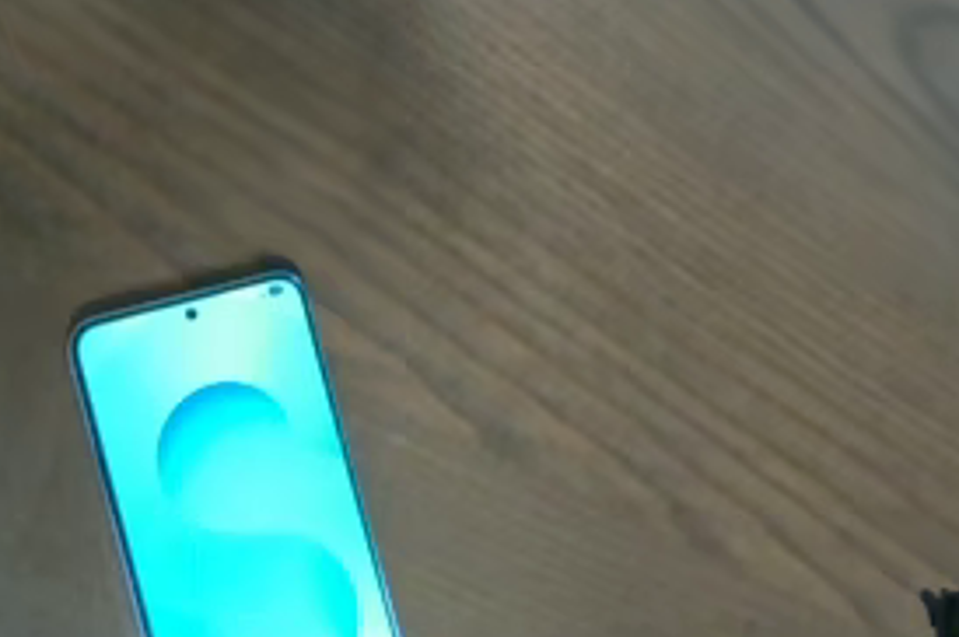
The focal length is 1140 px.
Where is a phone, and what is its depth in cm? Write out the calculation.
Pixel: (246, 544)
Edge pixels: (132, 584), (365, 520)
Span in pixels = sqrt((365 - 132)^2 + (584 - 520)^2) = 242 px
Real span: about 6.8 cm
Depth = focal length * real span / span in pixels = 1140 * 6.8 / 242 = 32.0 cm
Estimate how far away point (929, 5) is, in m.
0.501
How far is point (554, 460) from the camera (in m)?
0.376
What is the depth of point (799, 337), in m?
0.434
